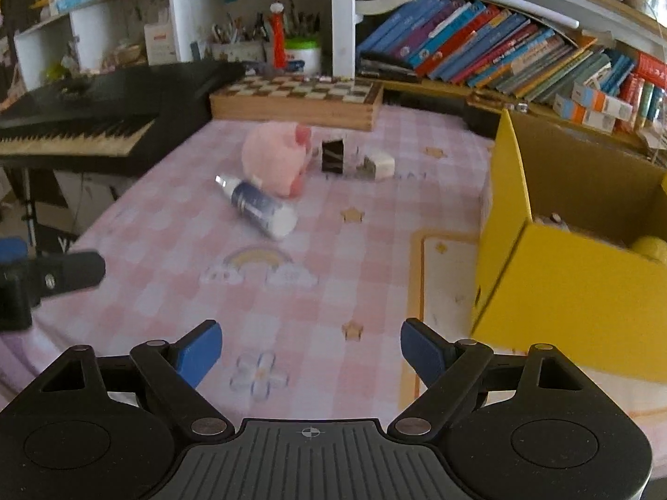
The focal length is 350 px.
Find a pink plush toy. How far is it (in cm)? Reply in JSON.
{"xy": [276, 151], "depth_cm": 35.3}
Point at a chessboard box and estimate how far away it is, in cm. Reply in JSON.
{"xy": [338, 102], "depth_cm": 50.7}
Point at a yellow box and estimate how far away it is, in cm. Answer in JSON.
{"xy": [573, 290], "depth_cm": 17.4}
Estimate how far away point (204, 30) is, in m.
0.773
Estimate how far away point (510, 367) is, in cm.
7.6
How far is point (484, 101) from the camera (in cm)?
50.5
